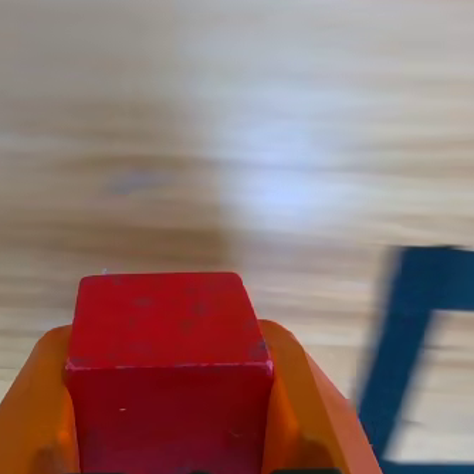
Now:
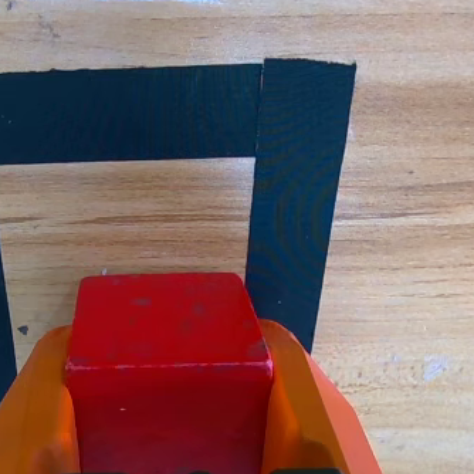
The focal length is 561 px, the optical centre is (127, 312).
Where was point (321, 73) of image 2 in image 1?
out of view
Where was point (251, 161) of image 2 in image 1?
out of view
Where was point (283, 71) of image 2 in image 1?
out of view
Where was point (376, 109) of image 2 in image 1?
out of view
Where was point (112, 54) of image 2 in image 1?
out of view
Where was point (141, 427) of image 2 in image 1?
moved
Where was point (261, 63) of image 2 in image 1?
out of view
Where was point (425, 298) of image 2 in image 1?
out of view
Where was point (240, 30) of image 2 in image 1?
out of view
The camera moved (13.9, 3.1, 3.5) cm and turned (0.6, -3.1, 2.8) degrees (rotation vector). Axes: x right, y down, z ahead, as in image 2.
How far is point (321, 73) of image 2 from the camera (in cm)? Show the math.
In image 1: out of view, so can't triangulate
Estimated depth: about 12.0 cm
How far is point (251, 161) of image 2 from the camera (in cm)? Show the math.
In image 1: out of view, so can't triangulate
Estimated depth: about 12.9 cm
